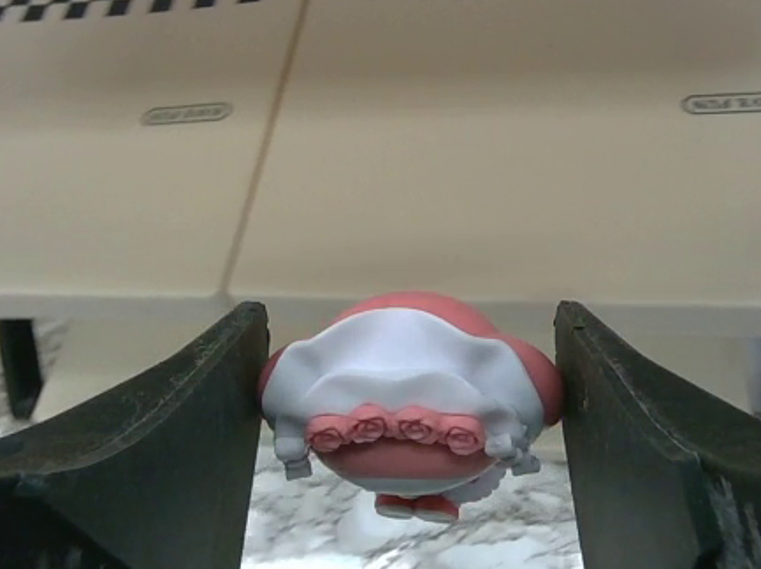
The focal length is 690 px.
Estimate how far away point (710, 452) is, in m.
0.071
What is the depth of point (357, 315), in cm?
12.7
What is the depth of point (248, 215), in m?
0.267
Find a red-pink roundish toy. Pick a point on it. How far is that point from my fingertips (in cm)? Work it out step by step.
Where the fingertips would meet: pixel (414, 321), depth ~ 14.9 cm
Red-pink roundish toy: pixel (412, 397), depth ~ 12.0 cm
Ahead = object depth - fingertip depth = 12.0 - 14.9 = -2.9 cm
Right of the fingertips ~ 0.1 cm
Down from the fingertips ~ 0.9 cm
Total distance = sqrt(ahead**2 + right**2 + down**2) = sqrt((-2.9)**2 + 0.1**2 + 0.9**2) = 3.0 cm
